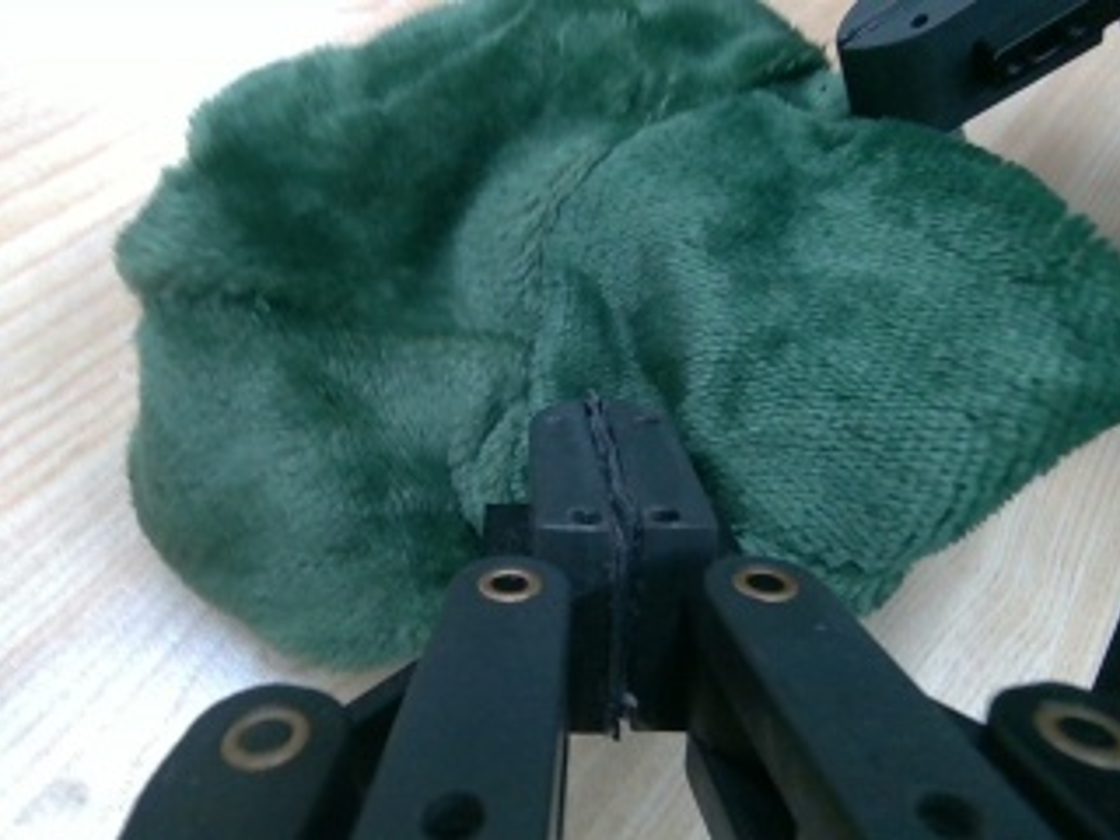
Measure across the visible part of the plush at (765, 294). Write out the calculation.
Real size ≈ 12.1 cm
Edges: (142, 364), (1116, 255)
Size in the image = sqrt((1116 - 142)^2 + (364 - 255)^2) = 980 px
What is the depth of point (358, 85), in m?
0.117
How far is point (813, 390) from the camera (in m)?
0.093
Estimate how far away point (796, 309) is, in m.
0.098
